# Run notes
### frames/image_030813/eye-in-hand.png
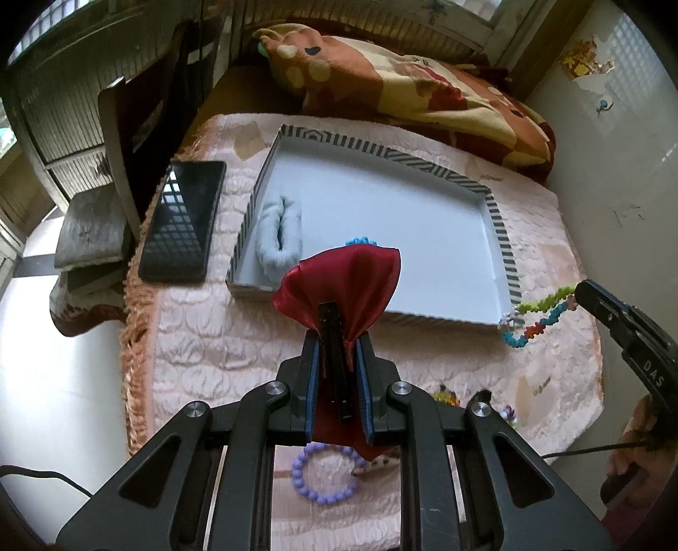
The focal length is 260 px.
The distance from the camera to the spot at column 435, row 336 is 257 mm.
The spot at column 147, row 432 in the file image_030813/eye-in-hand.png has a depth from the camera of 152 mm.
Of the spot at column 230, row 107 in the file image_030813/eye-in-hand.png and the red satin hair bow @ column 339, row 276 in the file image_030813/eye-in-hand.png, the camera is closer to the red satin hair bow @ column 339, row 276 in the file image_030813/eye-in-hand.png.
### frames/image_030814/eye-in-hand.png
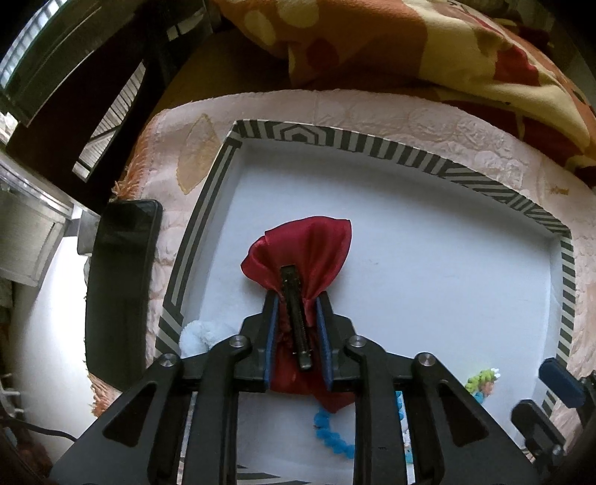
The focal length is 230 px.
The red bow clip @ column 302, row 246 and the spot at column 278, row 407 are 101 mm apart.
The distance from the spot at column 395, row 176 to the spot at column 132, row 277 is 205 mm.
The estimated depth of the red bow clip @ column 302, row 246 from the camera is 119 mm.
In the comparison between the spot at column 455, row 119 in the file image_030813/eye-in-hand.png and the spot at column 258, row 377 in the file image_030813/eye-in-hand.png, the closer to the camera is the spot at column 258, row 377 in the file image_030813/eye-in-hand.png.
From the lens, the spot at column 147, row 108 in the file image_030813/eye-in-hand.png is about 256 mm away.
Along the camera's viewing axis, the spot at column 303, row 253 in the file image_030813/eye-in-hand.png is 258 mm out.
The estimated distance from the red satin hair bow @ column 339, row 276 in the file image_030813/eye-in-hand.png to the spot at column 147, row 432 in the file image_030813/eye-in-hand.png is 215 mm.
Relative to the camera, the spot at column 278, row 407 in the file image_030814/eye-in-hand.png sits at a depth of 116 mm.
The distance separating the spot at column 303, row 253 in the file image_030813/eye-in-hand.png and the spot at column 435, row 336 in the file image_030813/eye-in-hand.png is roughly 162 mm.
